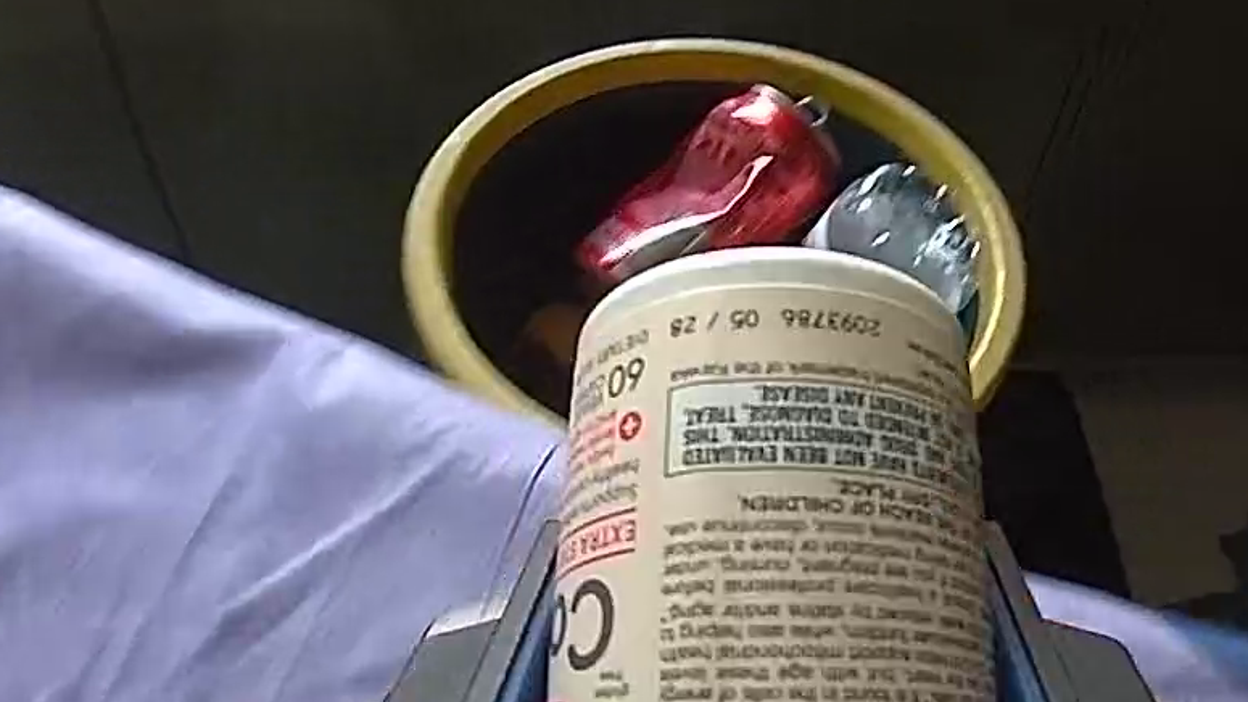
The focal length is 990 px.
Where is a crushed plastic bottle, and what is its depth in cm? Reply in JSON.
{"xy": [891, 221], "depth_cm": 36.5}
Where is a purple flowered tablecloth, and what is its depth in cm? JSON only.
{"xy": [53, 543], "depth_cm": 20.1}
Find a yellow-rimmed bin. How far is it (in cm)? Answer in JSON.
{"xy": [456, 221], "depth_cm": 36.3}
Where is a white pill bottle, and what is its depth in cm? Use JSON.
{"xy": [778, 591], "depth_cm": 8.0}
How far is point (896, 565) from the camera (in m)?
0.08
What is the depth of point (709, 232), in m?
0.39
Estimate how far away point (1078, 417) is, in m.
1.15
